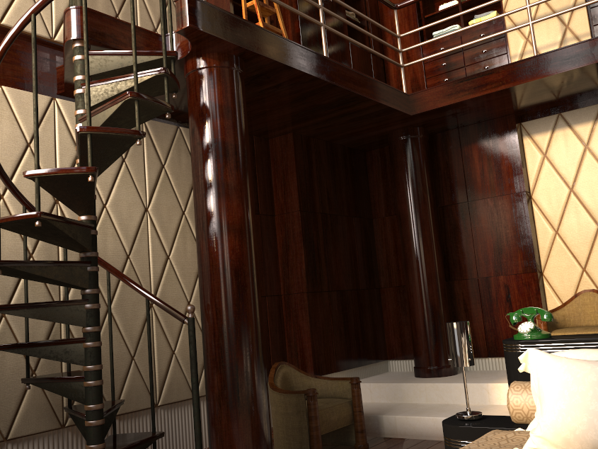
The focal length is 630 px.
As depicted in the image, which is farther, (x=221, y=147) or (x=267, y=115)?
(x=267, y=115)

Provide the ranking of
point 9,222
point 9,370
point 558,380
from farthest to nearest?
point 9,370 > point 9,222 > point 558,380

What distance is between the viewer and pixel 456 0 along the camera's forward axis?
5641mm

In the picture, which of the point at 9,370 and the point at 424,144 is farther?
the point at 424,144

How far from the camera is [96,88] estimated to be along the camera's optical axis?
2.92 m

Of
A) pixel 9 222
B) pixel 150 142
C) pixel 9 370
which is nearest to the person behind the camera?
pixel 9 222

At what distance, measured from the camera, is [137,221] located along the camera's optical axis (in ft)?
12.5

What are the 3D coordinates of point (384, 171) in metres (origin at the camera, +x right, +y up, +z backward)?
(0.75, 0.46, -5.48)

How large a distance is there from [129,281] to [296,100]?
1.61 m

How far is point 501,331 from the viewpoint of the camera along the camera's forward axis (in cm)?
478

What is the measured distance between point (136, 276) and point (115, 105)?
1321mm

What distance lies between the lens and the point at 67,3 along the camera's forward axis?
362cm

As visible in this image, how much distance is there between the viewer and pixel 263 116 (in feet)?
14.2

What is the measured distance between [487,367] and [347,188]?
1.80m

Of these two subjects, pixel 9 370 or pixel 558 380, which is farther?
pixel 9 370

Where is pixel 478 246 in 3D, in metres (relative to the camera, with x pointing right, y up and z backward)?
(1.41, -0.17, -4.93)

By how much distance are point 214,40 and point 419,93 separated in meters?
2.00

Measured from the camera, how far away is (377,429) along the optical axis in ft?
13.6

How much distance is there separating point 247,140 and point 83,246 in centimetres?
100

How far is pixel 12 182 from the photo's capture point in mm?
3031

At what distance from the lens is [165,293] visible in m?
3.89

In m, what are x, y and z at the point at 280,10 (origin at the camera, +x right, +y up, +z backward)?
(-0.14, 1.66, -4.85)

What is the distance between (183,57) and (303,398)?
77.3 inches
